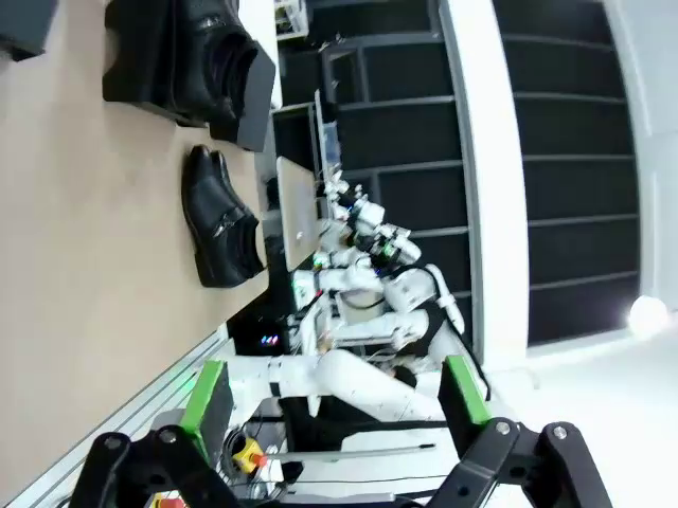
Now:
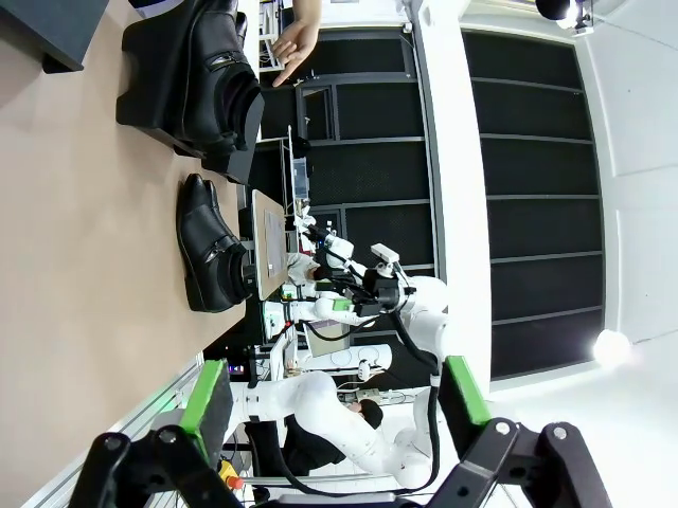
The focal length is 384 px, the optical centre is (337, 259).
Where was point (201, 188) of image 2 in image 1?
[208, 160]
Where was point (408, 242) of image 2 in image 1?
[442, 205]
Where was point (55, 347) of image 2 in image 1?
[42, 338]
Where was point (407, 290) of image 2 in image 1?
moved
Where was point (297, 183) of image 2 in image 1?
[327, 149]
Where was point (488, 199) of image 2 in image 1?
[524, 160]
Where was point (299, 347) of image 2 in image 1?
[333, 315]
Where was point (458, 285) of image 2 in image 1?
[493, 248]
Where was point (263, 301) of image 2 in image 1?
[291, 271]
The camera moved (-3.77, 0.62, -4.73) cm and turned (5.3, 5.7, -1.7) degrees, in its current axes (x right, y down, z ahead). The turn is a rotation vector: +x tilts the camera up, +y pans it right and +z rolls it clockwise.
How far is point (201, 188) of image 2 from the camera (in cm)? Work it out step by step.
Match in image 1: (208, 160)
Lens distortion: too large to triangulate
Estimated depth ~ 70.1 cm
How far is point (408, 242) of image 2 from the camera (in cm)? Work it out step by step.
Match in image 1: (442, 205)
Lens distortion: small
Corrected for the turn = (442, 205) rotated by (-5.3, -5.7, 1.7) degrees = (402, 244)
Shift in x = 402 - 408 = -6 px, too small to triangulate
Estimated depth ~ 490.9 cm
